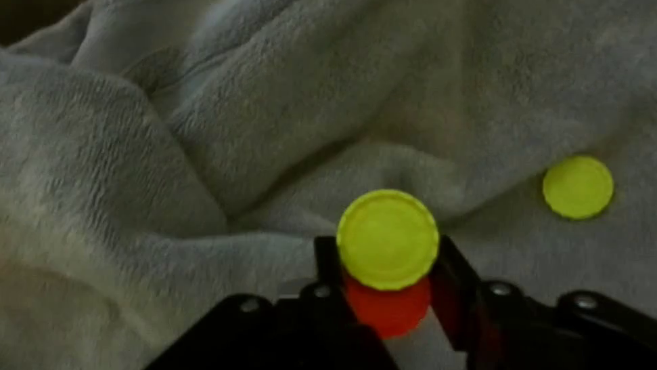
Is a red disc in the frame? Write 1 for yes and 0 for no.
1
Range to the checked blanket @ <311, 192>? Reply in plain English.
The camera can't see the checked blanket from here.
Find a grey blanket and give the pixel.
<279, 116>
